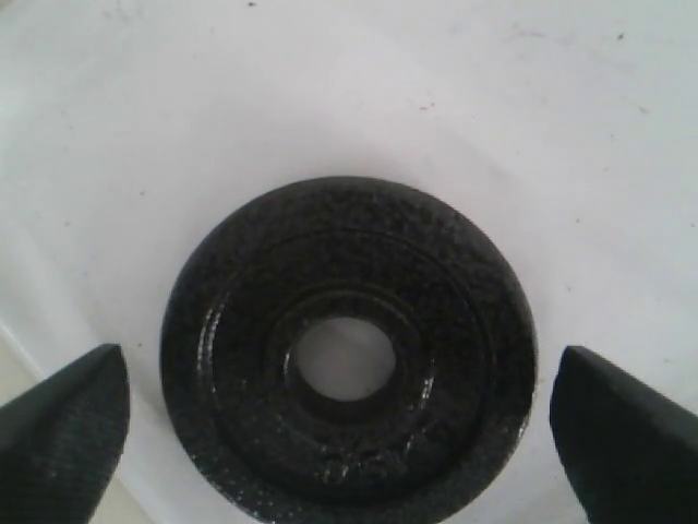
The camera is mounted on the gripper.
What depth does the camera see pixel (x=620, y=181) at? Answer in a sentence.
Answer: It's 5.4 in away.
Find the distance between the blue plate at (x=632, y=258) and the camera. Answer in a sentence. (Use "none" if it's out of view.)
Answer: none
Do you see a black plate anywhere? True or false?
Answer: true
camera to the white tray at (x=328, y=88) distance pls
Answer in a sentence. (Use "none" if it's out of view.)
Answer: I'd estimate 5.3 in.
